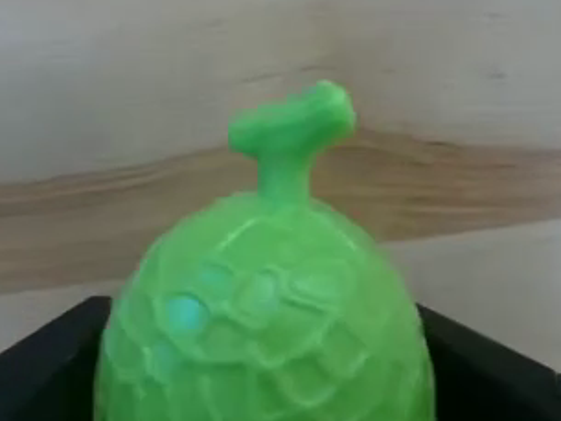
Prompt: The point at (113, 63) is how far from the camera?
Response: ~10.2 centimetres

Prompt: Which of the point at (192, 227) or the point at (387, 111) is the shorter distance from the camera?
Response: The point at (192, 227)

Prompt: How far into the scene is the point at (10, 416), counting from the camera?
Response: ~5.9 centimetres

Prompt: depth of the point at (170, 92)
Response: ~10.4 centimetres

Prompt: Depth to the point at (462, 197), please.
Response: ~11.5 centimetres

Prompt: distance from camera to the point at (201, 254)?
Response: ~7.6 centimetres

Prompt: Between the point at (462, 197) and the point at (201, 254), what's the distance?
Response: ~5.9 centimetres

